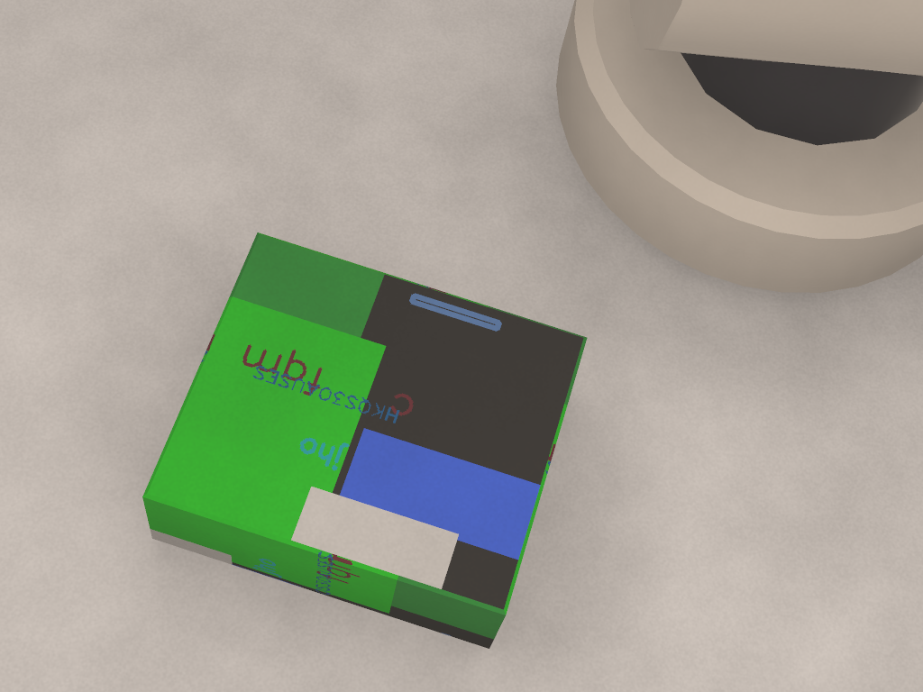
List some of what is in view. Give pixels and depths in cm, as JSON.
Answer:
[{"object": "box", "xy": [367, 440], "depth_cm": 31.4}]

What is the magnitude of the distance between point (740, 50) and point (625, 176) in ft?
0.188

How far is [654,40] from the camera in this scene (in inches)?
12.51

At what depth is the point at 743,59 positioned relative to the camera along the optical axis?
1.119 feet

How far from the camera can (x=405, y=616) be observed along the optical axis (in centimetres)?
32.2

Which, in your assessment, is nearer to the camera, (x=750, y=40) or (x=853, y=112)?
(x=750, y=40)

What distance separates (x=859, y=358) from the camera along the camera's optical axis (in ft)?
1.213

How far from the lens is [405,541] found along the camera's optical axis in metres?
0.305

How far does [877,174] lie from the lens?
1.158ft

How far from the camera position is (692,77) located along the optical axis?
36.0 centimetres

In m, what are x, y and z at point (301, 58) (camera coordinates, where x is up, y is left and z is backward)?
(0.078, 0.043, -0.392)

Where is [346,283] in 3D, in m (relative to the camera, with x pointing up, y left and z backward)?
(0.014, 0.026, -0.331)

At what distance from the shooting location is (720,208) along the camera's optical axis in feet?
1.140

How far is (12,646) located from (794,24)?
0.212m

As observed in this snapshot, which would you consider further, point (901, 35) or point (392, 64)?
point (392, 64)

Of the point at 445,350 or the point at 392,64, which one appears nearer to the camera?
the point at 445,350

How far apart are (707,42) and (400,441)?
108 millimetres

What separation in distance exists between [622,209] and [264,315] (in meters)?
0.102
